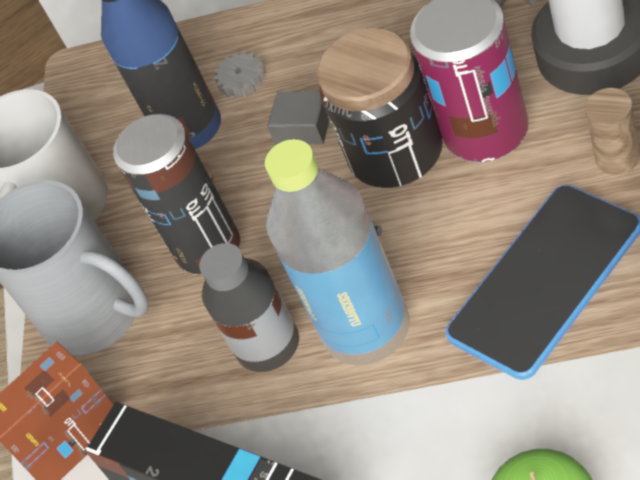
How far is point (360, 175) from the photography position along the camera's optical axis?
3.675 ft

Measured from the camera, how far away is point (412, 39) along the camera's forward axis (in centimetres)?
104.2

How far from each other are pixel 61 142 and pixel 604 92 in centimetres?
40.5

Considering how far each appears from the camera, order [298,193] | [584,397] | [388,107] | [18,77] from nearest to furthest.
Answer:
[298,193] → [584,397] → [388,107] → [18,77]

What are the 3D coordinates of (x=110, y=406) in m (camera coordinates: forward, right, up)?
(1.047, -0.148, -0.117)

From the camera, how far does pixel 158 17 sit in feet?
3.638

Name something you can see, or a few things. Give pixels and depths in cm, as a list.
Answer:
- bottle (247, 309): 100.0 cm
- jar (379, 107): 105.2 cm

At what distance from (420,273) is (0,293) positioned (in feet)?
4.768

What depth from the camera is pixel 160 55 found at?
3.674ft

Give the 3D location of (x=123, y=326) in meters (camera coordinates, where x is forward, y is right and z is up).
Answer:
(1.108, -0.147, -0.064)

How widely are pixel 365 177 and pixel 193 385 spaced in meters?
0.202

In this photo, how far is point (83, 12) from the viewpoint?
1.633 meters

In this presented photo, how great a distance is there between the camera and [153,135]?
103.5cm

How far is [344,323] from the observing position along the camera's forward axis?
996 mm

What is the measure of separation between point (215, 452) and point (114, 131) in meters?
0.397

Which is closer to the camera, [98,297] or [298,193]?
[298,193]

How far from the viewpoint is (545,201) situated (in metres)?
1.069

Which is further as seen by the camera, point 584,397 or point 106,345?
point 106,345
